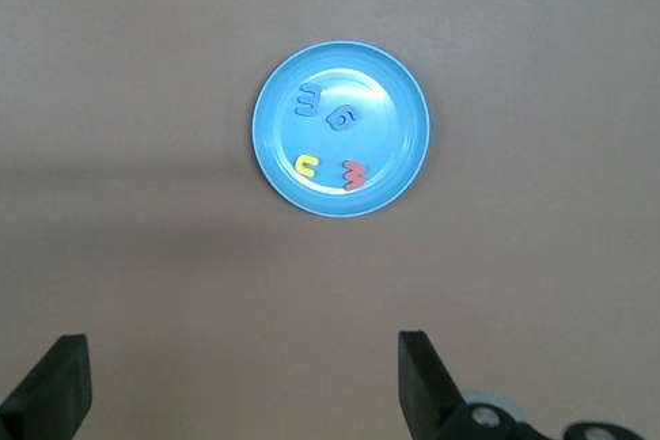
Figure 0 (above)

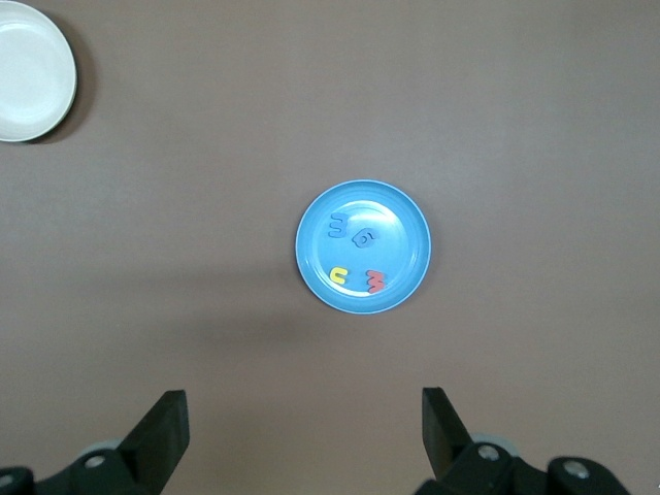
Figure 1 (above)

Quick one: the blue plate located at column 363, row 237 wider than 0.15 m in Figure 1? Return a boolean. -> True
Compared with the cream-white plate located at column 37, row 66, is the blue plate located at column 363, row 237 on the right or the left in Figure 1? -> Right
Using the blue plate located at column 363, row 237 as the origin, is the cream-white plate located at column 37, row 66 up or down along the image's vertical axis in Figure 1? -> Up
